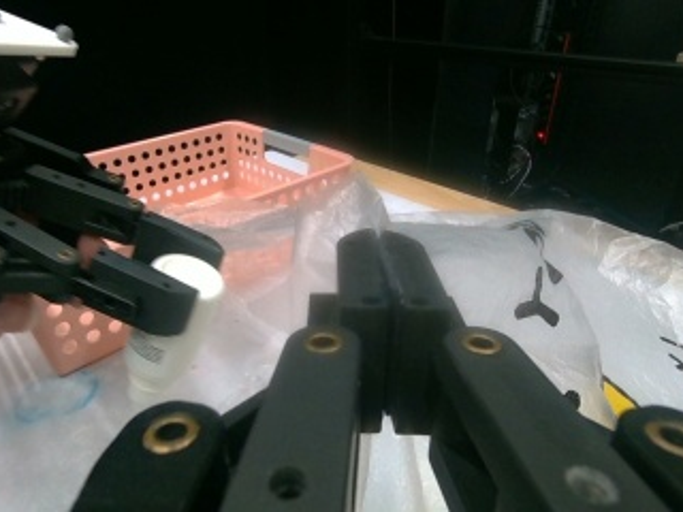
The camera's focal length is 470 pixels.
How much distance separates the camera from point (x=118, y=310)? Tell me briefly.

Measured from the camera, point (x=118, y=310) is 169 mm away.

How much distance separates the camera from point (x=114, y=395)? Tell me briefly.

Measured from the camera, point (x=114, y=395) is 291 mm away.

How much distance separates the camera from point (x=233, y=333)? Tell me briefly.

Measured from the camera, point (x=233, y=333) is 339 mm away.

